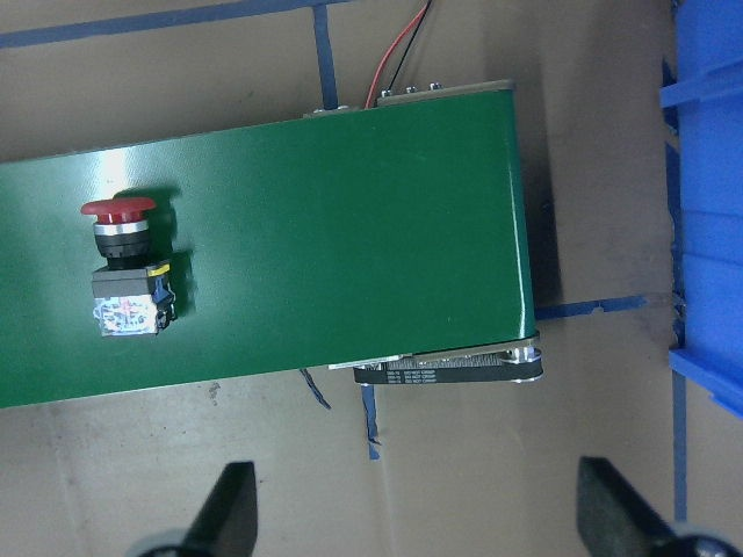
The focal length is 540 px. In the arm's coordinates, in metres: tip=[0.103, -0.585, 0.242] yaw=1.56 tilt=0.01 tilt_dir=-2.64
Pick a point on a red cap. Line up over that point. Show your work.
Red cap: at (122, 209)
Where the gripper would land: (395, 342)
Error right in the picture ≈ -0.154 m
Error up in the picture ≈ 0.086 m
Picture right, in the arm's axes = (cos(yaw), sin(yaw)) = (cos(1.56), sin(1.56)) = (0.011, 1.000)
Picture up, in the arm's axes = (-sin(yaw), cos(yaw)) = (-1.000, 0.011)
Move = error right * picture right + error up * picture up = -0.154 * (0.011, 1.000) + 0.086 * (-1.000, 0.011) = (-0.088, -0.153) m
New position = tip + move = (0.103, -0.585) + (-0.088, -0.153) = (0.015, -0.738) m
Distance to move = sqrt((-0.088)^2 + (-0.153)^2) = 0.177 m
Lined up already (within 0.02 m)? 0.177 >= 0.02, so no
